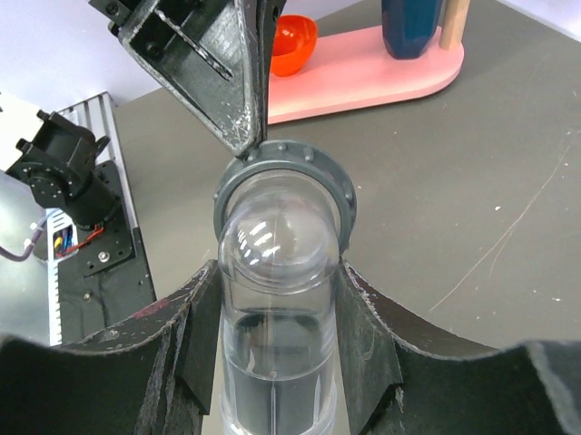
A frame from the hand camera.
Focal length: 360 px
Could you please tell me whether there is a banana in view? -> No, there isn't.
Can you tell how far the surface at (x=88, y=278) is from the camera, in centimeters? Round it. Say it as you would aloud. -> Forty-five centimetres
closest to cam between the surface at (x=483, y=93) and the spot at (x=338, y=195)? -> The spot at (x=338, y=195)
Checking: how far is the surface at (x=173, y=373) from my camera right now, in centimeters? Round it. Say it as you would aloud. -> Seven centimetres
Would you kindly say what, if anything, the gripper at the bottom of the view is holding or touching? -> Its black fingers are on either side of a clear, rounded-ended container, apparently gripping it.
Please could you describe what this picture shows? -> Black gripper fingers close around a clear, rounded-ended container with a dark grey ring around it, while another robot's gripper reaches in from above over a grey table with a pink stand behind.
